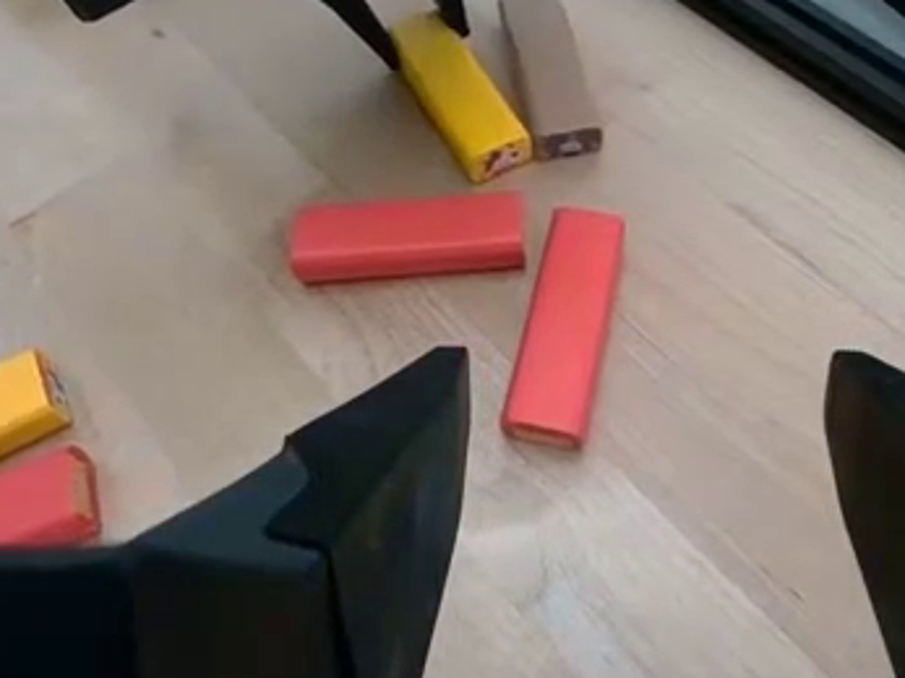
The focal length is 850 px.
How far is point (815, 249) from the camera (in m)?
0.285
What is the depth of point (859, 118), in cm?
31.3
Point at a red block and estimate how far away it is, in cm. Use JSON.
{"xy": [564, 340], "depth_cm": 25.2}
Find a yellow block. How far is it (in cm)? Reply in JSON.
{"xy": [478, 123], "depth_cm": 29.8}
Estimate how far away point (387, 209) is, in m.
0.279
